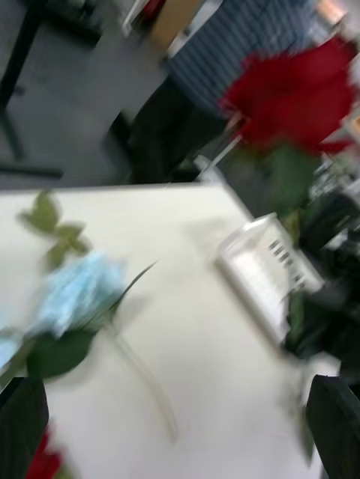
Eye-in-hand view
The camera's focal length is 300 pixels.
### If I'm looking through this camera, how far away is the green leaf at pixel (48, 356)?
around 327 millimetres

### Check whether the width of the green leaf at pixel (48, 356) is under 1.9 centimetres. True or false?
false

